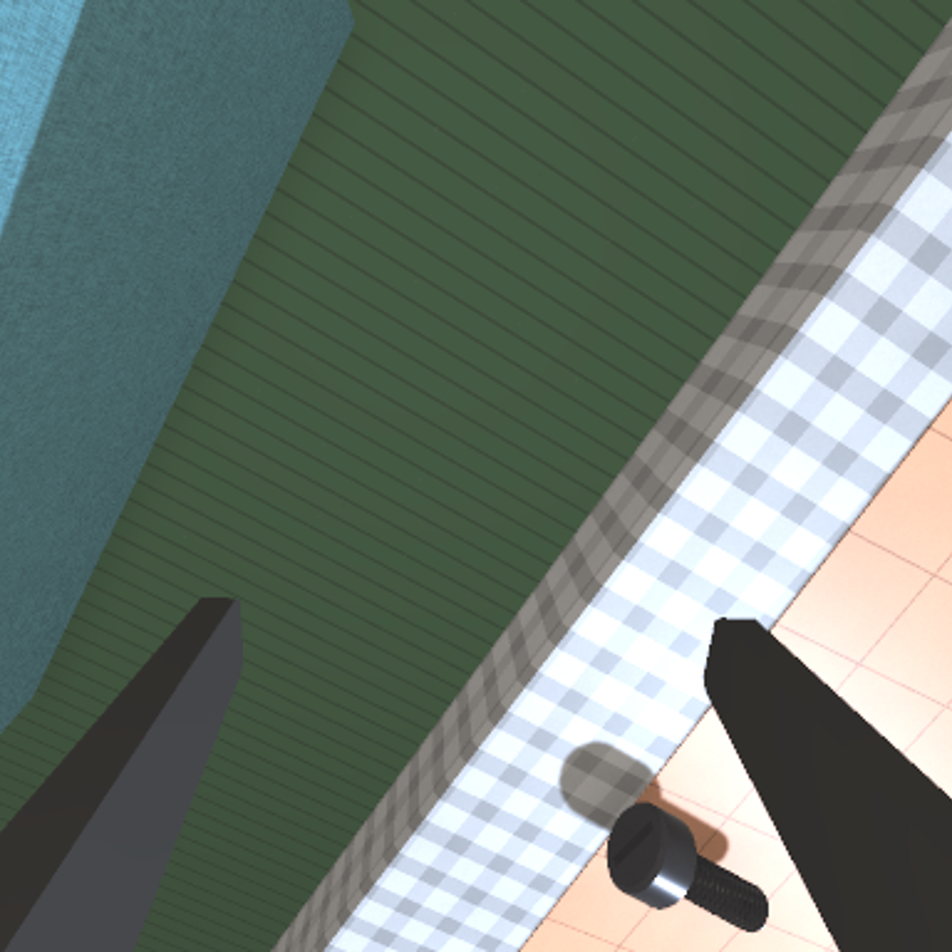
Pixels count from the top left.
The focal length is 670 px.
- the bolt from gripper fingertips: 9.7 cm
- Tool tip up/down in camera frame to the spot at pixel (735, 930): down
- fingertips to the spot at pixel (316, 938): left: 4.3 cm, down: 14.2 cm and forward: 4.9 cm
- the spot at pixel (680, 831) height off gripper centerline, wrist view: down: 7.7 cm
- the spot at pixel (680, 831) ahead of fingertips along the approach axis: 3.1 cm
- forward reach from the gripper tips to the spot at pixel (735, 930): 4.4 cm
